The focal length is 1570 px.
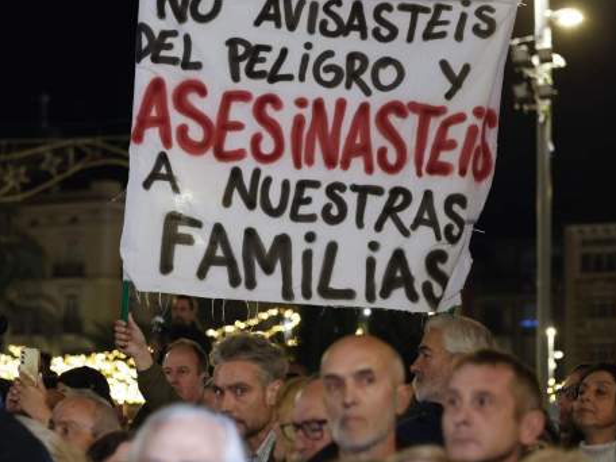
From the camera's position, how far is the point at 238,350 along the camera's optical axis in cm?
721

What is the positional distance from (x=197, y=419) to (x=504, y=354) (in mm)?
2205

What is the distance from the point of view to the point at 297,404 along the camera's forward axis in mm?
6212

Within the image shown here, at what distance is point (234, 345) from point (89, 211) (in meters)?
66.8

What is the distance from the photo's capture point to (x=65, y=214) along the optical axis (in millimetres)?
73847

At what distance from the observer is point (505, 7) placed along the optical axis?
7658 millimetres

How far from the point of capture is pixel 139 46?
756 centimetres

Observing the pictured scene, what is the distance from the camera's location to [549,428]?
7201 millimetres

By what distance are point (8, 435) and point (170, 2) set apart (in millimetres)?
3166

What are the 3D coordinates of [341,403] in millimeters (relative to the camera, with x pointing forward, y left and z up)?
(5549, -117, -607)

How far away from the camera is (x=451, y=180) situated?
24.7 ft

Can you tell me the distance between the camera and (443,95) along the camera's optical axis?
760cm

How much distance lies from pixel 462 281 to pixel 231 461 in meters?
3.76

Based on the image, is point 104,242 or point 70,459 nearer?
point 70,459

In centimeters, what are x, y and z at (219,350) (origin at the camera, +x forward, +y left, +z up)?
(730, 41, -56)

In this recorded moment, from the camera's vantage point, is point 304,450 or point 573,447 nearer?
point 304,450

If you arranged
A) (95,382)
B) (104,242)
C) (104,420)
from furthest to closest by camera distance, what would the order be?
(104,242), (95,382), (104,420)

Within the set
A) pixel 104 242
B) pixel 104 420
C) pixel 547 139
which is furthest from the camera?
pixel 104 242

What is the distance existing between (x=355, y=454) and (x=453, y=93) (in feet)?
8.57

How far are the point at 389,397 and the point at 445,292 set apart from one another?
178 cm

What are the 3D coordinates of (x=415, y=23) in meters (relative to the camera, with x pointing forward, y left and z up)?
(7.66, -0.52, 1.01)

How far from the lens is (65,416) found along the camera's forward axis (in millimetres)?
6902

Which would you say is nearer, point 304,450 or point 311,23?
point 304,450
